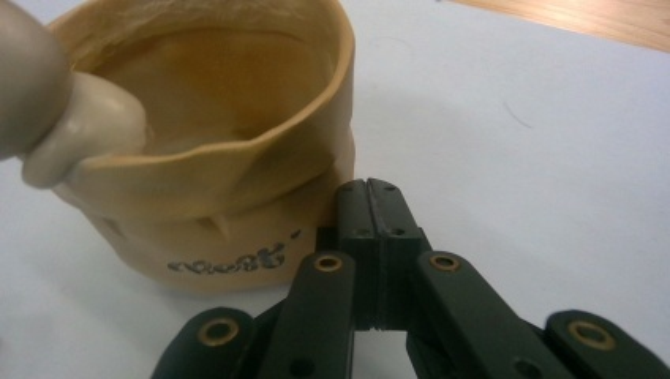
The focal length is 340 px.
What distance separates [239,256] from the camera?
0.094m

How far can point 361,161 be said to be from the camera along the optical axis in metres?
0.151

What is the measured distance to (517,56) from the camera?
0.179 m

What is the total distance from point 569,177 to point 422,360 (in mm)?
114

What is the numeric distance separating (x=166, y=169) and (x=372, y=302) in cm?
5.0

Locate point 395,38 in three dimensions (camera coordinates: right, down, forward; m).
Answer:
(0.034, -0.084, 0.192)

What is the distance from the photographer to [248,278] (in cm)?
8.9

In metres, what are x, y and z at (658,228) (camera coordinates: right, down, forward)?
(0.122, 0.015, 0.128)

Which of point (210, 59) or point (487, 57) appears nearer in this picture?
point (210, 59)

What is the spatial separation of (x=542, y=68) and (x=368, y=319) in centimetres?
16.4

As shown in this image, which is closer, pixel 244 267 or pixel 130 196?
pixel 130 196

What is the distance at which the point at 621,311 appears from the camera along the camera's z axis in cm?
11.4

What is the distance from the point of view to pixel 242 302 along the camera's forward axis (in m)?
0.108

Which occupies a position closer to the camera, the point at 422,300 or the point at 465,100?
the point at 422,300

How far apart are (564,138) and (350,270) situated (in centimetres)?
13.5

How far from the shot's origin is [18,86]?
0.165ft

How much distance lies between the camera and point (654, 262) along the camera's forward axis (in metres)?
0.122
